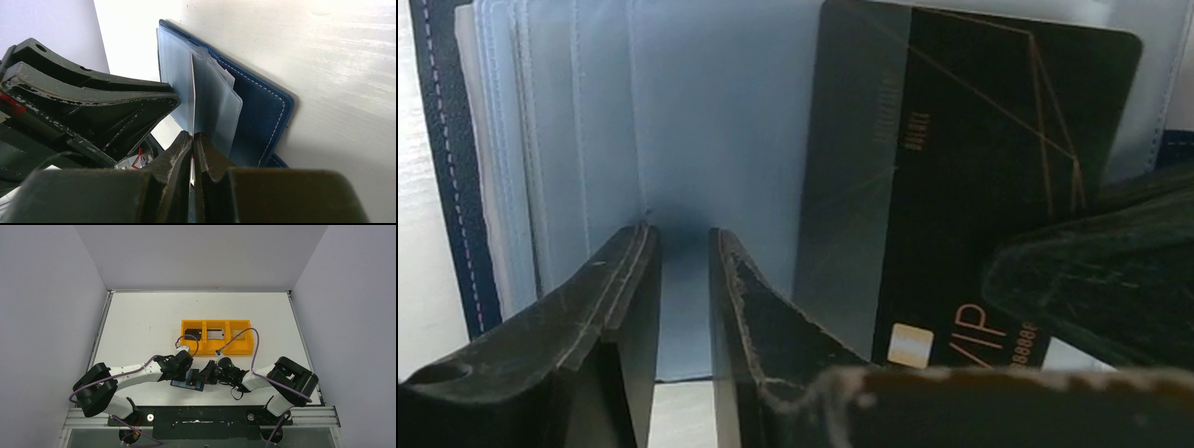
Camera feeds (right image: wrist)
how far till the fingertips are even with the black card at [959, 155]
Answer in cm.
1.1
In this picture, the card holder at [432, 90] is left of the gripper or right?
left
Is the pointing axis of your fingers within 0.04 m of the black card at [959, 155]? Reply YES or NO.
NO.
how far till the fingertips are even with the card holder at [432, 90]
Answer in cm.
1.9
